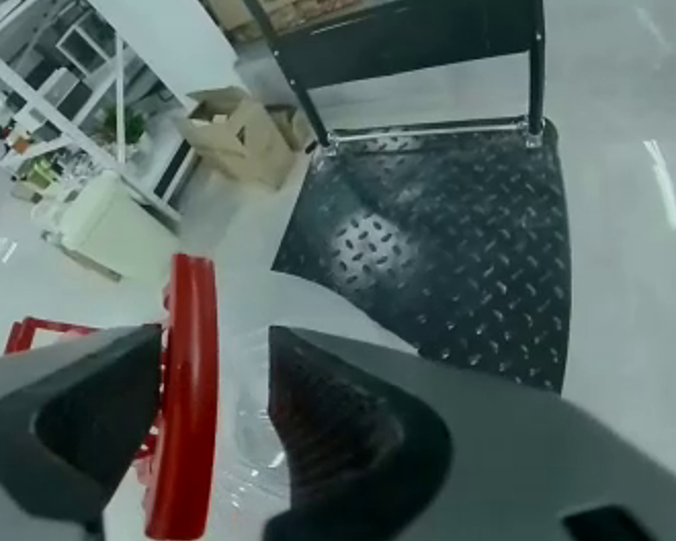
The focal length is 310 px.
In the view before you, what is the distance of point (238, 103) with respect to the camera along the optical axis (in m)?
0.893

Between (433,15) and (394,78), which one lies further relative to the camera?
(394,78)

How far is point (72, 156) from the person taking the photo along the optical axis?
155.0cm

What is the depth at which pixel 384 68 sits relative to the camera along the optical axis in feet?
1.794

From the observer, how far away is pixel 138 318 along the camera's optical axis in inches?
43.80

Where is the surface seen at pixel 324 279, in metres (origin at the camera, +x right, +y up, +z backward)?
(-0.028, -0.020, -0.710)

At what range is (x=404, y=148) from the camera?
2.490 ft

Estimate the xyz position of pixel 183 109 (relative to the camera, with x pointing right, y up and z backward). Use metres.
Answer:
(-0.716, 0.770, -1.228)

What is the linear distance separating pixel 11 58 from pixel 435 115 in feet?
6.680

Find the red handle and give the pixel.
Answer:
[185, 398]

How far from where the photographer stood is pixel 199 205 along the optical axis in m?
1.206

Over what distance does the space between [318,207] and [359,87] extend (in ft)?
2.013

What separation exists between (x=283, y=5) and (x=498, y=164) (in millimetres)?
952

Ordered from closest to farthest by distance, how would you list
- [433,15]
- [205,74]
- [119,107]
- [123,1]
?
[433,15], [123,1], [119,107], [205,74]

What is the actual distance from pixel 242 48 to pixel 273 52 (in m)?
0.757

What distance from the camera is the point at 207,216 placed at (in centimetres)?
116.3

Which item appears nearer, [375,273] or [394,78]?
[375,273]

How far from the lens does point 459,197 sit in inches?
26.69
